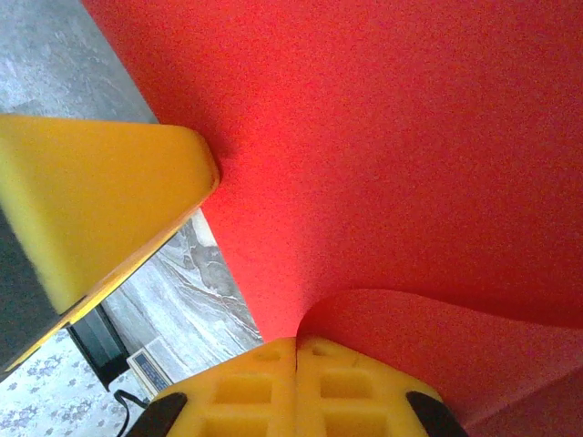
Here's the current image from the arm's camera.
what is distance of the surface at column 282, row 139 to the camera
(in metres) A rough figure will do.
0.07 m
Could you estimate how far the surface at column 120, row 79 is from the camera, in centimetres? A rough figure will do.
11 cm
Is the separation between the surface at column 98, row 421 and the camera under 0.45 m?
No
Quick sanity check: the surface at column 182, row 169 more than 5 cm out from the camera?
Yes
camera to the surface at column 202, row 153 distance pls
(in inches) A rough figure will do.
3 in
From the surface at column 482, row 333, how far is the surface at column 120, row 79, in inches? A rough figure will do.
4 in
